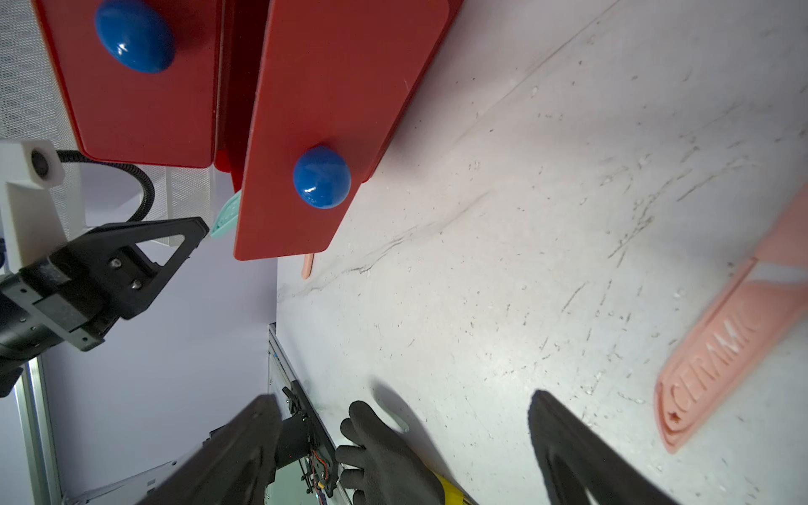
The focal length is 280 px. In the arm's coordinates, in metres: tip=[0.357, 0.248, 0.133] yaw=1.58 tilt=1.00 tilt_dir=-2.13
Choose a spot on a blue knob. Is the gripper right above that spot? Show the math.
Blue knob: pixel (321, 177)
Spot straight below the gripper: (560, 341)
Gap right in the picture ≈ -0.073 m
Gap up in the picture ≈ 0.086 m
Picture right, in the arm's axes = (cos(yaw), sin(yaw)) = (cos(1.58), sin(1.58)) = (-0.009, 1.000)
Picture up, in the arm's axes = (-sin(yaw), cos(yaw)) = (-1.000, -0.009)
Move = gap right × picture right + gap up × picture up = -0.073 × (-0.009, 1.000) + 0.086 × (-1.000, -0.009) = (-0.085, -0.074) m
New position = tip + move = (0.357, 0.248) + (-0.085, -0.074) = (0.272, 0.174) m
Length of the move = √((-0.085)² + (-0.074)²) = 0.113 m
Lined up (within 0.02 m)? 0.113 ≥ 0.02, so no
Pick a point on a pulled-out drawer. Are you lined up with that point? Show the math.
Pulled-out drawer: pixel (332, 79)
Spot straight below the gripper: (560, 341)
Gap right in the picture ≈ -0.050 m
Gap up in the picture ≈ 0.124 m
Picture right, in the arm's axes = (cos(yaw), sin(yaw)) = (cos(1.58), sin(1.58)) = (-0.009, 1.000)
Picture up, in the arm's axes = (-sin(yaw), cos(yaw)) = (-1.000, -0.009)
Move = gap right × picture right + gap up × picture up = -0.050 × (-0.009, 1.000) + 0.124 × (-1.000, -0.009) = (-0.124, -0.051) m
New position = tip + move = (0.357, 0.248) + (-0.124, -0.051) = (0.233, 0.197) m
Length of the move = √((-0.124)² + (-0.051)²) = 0.134 m
Lined up (within 0.02 m)? 0.134 ≥ 0.02, so no
